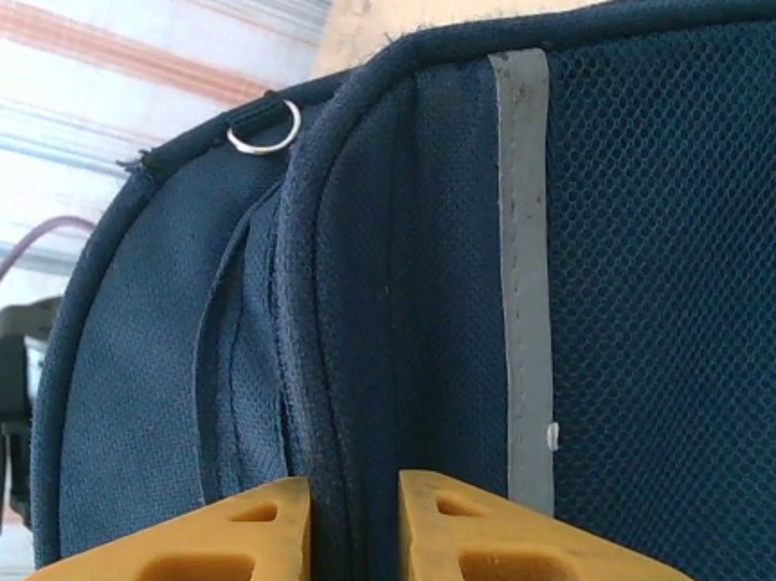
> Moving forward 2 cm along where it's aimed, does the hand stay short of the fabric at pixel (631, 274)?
Yep.
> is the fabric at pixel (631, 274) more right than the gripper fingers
Yep.
